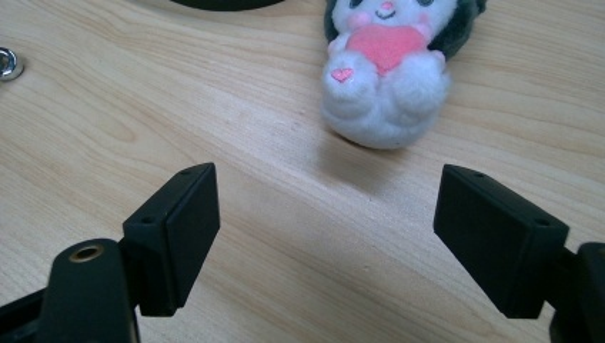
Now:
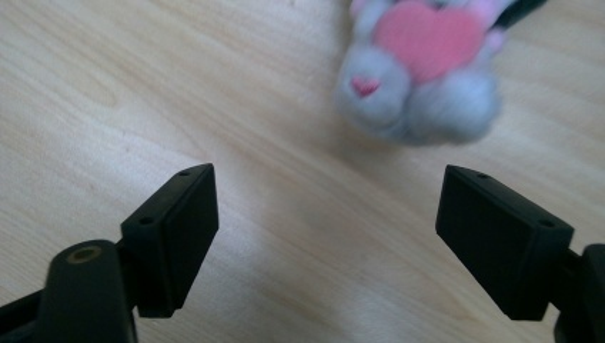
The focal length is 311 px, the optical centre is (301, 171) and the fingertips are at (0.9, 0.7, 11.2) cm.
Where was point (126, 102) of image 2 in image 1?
[143, 138]
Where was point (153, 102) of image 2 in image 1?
[167, 137]
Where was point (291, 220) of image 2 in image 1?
[289, 233]
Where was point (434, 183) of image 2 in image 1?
[424, 192]
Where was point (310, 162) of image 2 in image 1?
[305, 178]
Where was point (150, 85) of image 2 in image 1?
[166, 124]
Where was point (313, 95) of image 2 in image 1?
[304, 126]
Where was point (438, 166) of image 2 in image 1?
[425, 177]
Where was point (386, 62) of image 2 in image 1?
[356, 55]
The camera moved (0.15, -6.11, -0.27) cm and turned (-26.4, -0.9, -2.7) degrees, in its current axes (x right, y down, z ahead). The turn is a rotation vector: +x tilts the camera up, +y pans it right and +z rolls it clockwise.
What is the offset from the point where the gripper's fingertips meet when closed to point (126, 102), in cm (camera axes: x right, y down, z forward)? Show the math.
Match in image 1: (143, 138)
Lens distortion: small
Corrected for the turn = (143, 138) rotated by (26.4, 0.9, 2.7) degrees = (127, -35)
Disparity in y = -35 − 102 = -137 px
Pixels from centre = -35 − 171 = -206 px
Depth = (focal length × move down − pixels from centre × move ahead) / disparity = (311 × (-6.11) − (-206) × (-0.27)) / (-137) = (-1900.21 − 55.62) / (-137) = -1955.83 / (-137) = 14.3 cm
Right of the camera = (x − centre x) × depth / focal length = (126 − 301) × 14.3 / 311 = -8.0 cm
Down from the camera = (y − centre y) × depth / focal length = (102 − 171) × 14.3 / 311 = -3.2 cm
Offset = (right, down, depth) − fingertips = (-8.0, -3.2, 14.3) − (0.9, 0.7, 11.2) = (-8.9, -3.9, 3.1) cm
Between the fingers? no
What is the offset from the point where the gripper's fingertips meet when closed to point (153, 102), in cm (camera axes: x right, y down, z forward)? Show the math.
Match in image 1: (167, 137)
Lens distortion: small
Corrected for the turn = (167, 137) rotated by (26.4, 0.9, 2.7) degrees = (154, -35)
Disparity in y = -35 − 102 = -137 px
Pixels from centre = -35 − 171 = -206 px
Depth = (focal length × move down − pixels from centre × move ahead) / disparity = (311 × (-6.11) − (-206) × (-0.27)) / (-137) = (-1900.21 − 55.62) / (-137) = -1955.83 / (-137) = 14.3 cm
Right of the camera = (x − centre x) × depth / focal length = (153 − 301) × 14.3 / 311 = -6.8 cm
Down from the camera = (y − centre y) × depth / focal length = (102 − 171) × 14.3 / 311 = -3.2 cm
Offset = (right, down, depth) − fingertips = (-6.8, -3.2, 14.3) − (0.9, 0.7, 11.2) = (-7.7, -3.9, 3.1) cm
Between the fingers? no
